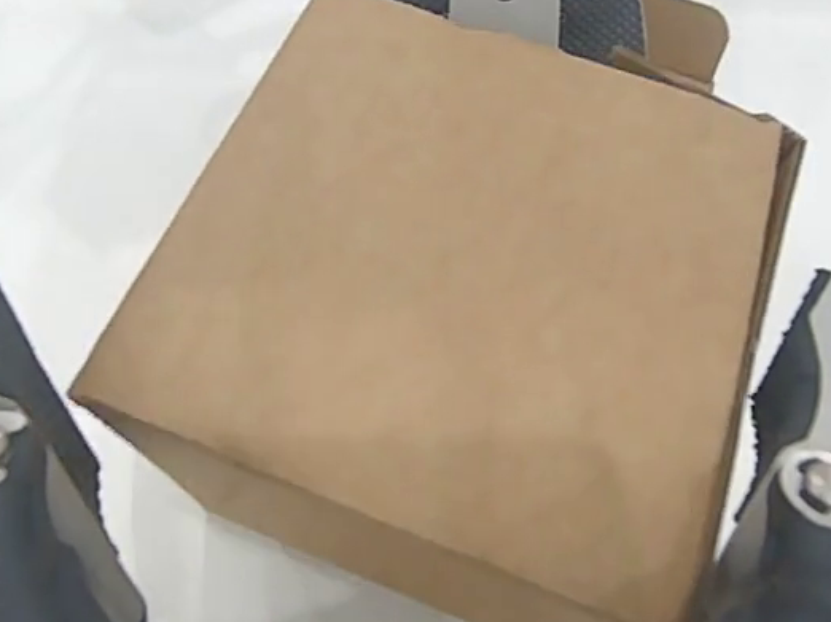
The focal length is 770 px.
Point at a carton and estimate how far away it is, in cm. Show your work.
Location: (451, 330)
Edges: (212, 157), (749, 384)
Size in pixels = √((749 - 212)² + (384 - 157)²) = 583 px
True size ≈ 8.3 cm
Depth = focal length · true size / size in pixels = 770 · 8.3 / 583 = 11.0 cm
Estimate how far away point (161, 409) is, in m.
0.097
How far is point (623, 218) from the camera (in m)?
0.112
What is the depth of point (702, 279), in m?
0.107
